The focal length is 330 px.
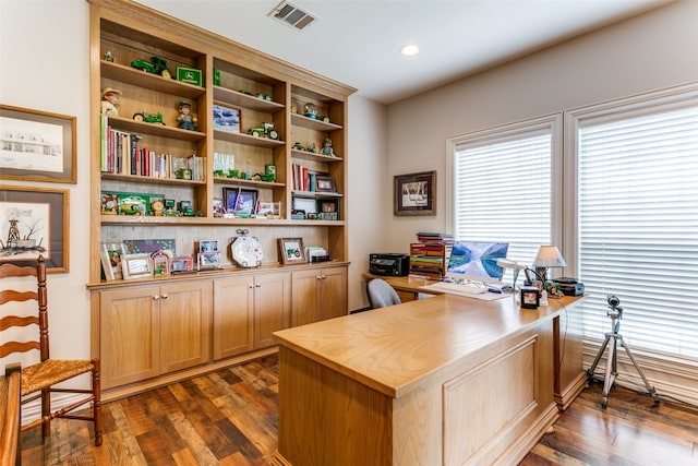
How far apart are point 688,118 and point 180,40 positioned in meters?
3.76

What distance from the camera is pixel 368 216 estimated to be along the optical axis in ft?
13.7

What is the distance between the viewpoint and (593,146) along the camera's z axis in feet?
8.95

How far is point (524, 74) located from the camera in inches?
121

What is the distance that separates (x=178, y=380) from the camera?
2615mm

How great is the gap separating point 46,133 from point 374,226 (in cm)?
314

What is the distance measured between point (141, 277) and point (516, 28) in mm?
3445

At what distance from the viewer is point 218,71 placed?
3.02m

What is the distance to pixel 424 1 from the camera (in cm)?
231

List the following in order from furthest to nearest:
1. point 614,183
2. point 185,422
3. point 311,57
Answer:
point 311,57 > point 614,183 > point 185,422

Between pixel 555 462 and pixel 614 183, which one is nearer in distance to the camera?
pixel 555 462

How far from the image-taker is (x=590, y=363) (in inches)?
108

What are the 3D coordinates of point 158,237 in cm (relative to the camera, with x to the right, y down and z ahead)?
(-160, 4, 281)

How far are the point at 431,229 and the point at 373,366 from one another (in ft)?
9.16

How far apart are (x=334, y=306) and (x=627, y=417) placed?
252 centimetres

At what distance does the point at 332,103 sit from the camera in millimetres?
3916

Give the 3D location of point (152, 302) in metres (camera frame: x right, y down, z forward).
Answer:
(-1.45, 0.51, 2.46)

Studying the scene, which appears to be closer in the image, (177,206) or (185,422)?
(185,422)

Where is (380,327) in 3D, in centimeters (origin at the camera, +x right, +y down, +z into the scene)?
(16, 48, 170)

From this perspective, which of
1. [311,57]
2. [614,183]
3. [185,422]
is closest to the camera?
[185,422]

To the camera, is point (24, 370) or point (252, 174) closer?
point (24, 370)

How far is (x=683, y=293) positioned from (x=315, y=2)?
327 centimetres

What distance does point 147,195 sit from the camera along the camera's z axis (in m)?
2.71
